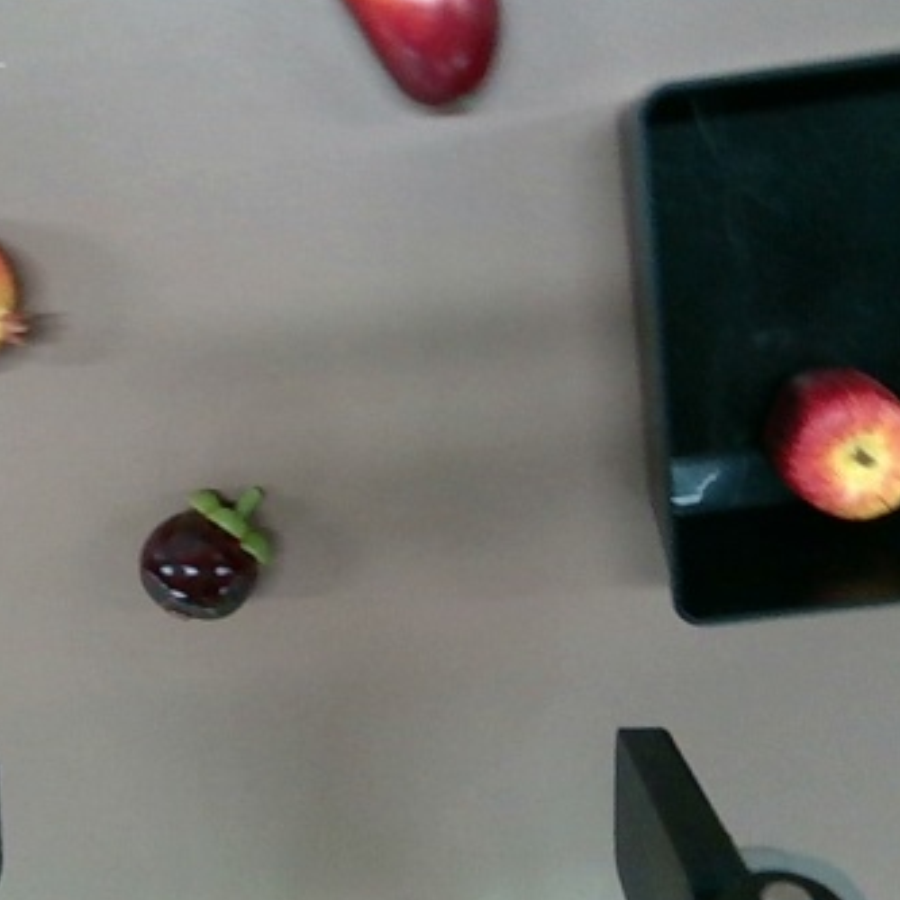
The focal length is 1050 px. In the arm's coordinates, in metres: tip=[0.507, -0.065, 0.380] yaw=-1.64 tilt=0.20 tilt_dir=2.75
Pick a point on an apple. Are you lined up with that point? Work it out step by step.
Apple: at (847, 444)
Going straight down, the gripper lands at: (404, 276)
Offset right in the image ~ 0.207 m
Offset up in the image ~ -0.072 m
Image right, in the arm's axes = (cos(yaw), sin(yaw)) = (cos(-1.64), sin(-1.64)) = (-0.069, -0.998)
Image up, in the arm's axes = (-sin(yaw), cos(yaw)) = (0.998, -0.069)
Move = offset right * image right + offset up * image up = 0.207 * (-0.069, -0.998) + (-0.072) * (0.998, -0.069) = (-0.086, -0.202) m
New position = tip + move = (0.507, -0.065) + (-0.086, -0.202) = (0.421, -0.267) m
Distance to move = sqrt((-0.086)**2 + (-0.202)**2) = 0.220 m
Lined up (within 0.02 m)? 0.220 >= 0.02, so no
